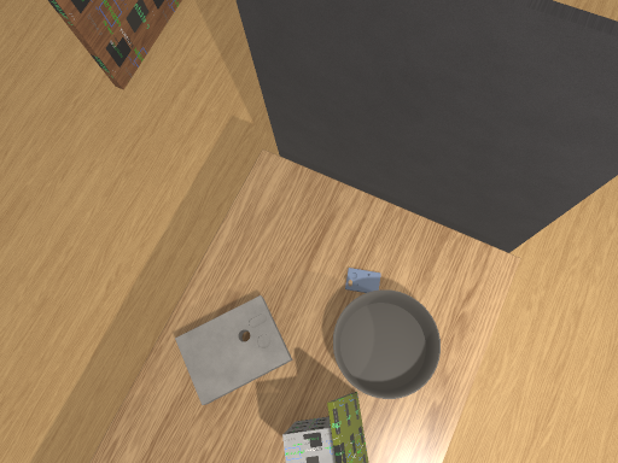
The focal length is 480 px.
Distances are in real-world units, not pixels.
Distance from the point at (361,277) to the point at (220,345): 33 centimetres
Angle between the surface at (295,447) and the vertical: 90°
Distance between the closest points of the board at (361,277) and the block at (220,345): 17 centimetres
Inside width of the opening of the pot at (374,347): 20 centimetres
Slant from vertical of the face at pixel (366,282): 89°
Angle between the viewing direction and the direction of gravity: 17°
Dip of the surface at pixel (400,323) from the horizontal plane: 0°
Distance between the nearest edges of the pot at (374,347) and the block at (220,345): 9 centimetres
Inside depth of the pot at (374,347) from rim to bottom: 8 centimetres
